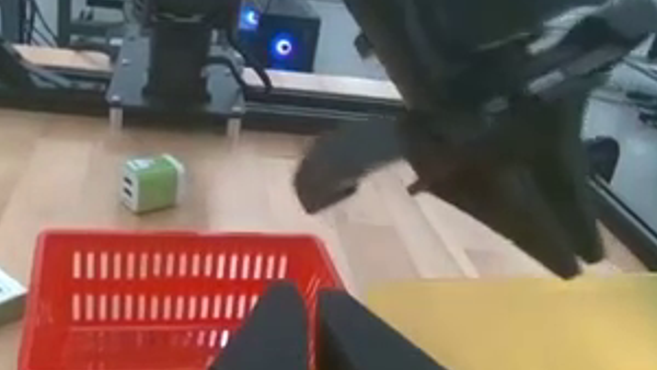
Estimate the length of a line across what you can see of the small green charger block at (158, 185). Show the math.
Actual size ≈ 4.4 cm
Endpoints: (121, 185), (182, 185)
Size in the image = 182 − 121 = 61 px
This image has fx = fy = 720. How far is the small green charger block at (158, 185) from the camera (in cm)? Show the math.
Depth = focal length × actual size ÷ size in the image = 720 × 4.4 ÷ 61 = 51.9 cm
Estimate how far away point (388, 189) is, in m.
0.610
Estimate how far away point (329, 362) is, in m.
0.090
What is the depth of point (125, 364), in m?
0.372
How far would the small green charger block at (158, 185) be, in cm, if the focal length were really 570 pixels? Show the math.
Depth = focal length × actual size ÷ size in the image = 570 × 4.4 ÷ 61 = 41.1 cm
